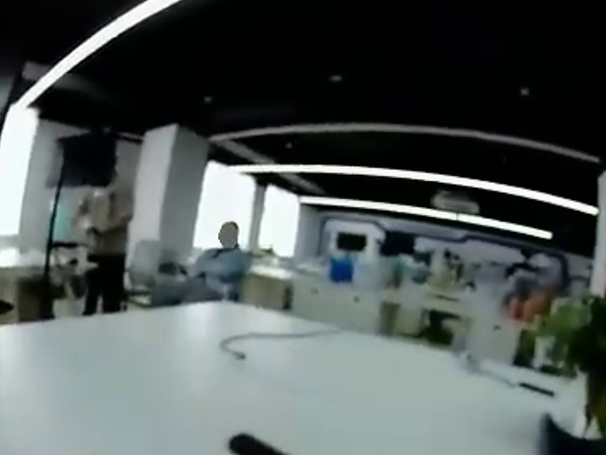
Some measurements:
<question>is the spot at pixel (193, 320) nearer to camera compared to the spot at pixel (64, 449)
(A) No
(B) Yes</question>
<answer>A</answer>
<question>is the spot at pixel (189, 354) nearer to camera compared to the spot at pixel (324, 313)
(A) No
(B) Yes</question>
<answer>B</answer>
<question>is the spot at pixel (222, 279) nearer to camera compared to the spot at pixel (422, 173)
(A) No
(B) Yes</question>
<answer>B</answer>
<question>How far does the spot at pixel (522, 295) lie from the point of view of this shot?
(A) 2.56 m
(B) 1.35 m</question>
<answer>A</answer>
